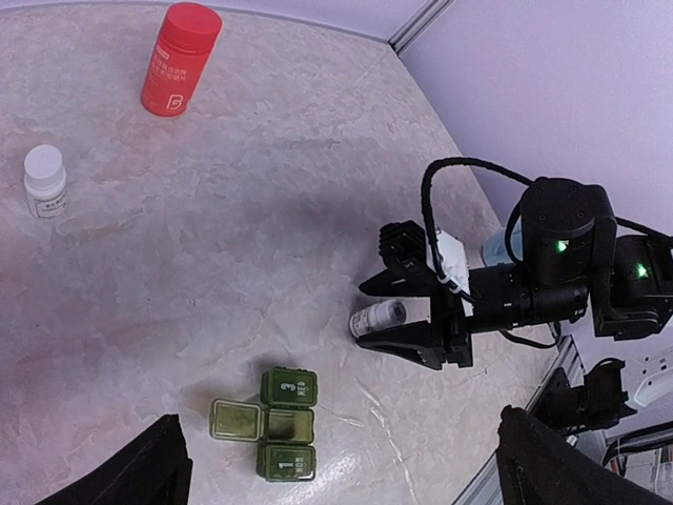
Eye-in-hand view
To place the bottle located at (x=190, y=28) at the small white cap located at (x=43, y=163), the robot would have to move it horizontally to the left in the image.
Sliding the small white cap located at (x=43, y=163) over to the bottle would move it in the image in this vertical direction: up.
